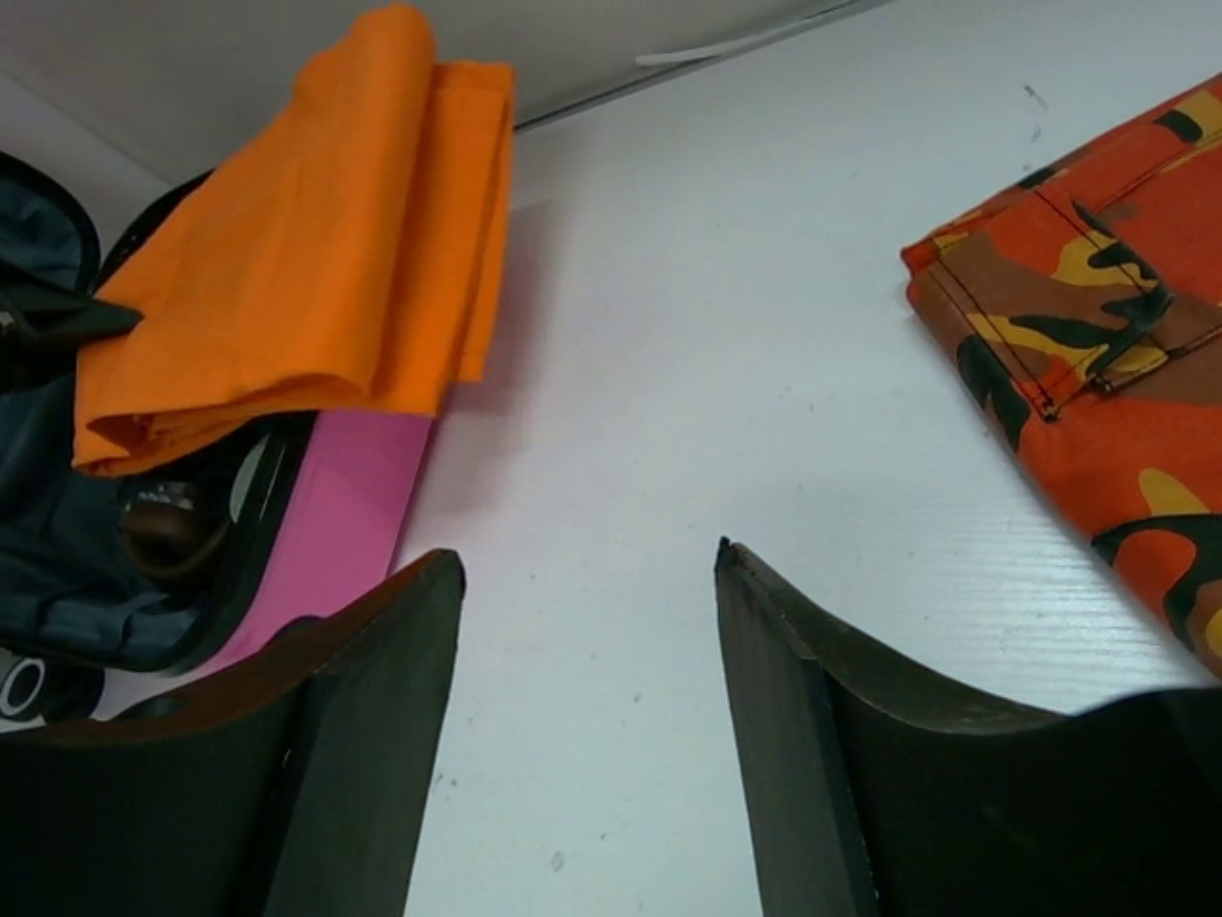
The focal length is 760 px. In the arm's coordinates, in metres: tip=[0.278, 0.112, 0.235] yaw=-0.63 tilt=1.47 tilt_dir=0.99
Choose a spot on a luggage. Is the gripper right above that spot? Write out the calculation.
Luggage: pixel (335, 537)
Where the gripper would land: (872, 762)
Error right in the image ≈ -0.265 m
Error up in the image ≈ 0.143 m
Image right, in the arm's axes = (cos(yaw), sin(yaw)) = (cos(-0.63), sin(-0.63)) = (0.808, -0.589)
Image up, in the arm's axes = (-sin(yaw), cos(yaw)) = (0.589, 0.808)
Move = error right × image right + error up × image up = -0.265 × (0.808, -0.589) + 0.143 × (0.589, 0.808) = (-0.130, 0.272) m
New position = tip + move = (0.278, 0.112) + (-0.130, 0.272) = (0.148, 0.384) m
Length of the move = √((-0.130)² + 0.272²) = 0.301 m
Lined up (within 0.02 m)? 0.301 ≥ 0.02, so no
